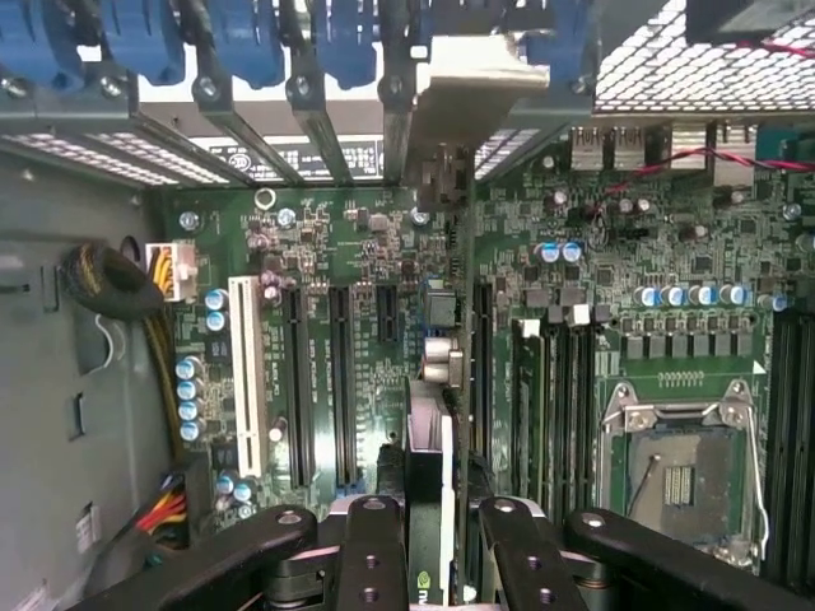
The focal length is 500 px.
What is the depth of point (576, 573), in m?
0.094
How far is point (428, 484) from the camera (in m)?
0.123
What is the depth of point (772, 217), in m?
0.227
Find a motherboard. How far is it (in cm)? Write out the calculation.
Pixel: (620, 304)
Endpoints: (175, 318), (771, 364)
Span in the image = √((771 - 175)² + (364 - 318)²) = 598 px
Real span ≈ 27.5 cm
Distance = focal length × real span / span in the image = 500 × 27.5 / 598 = 23.0 cm
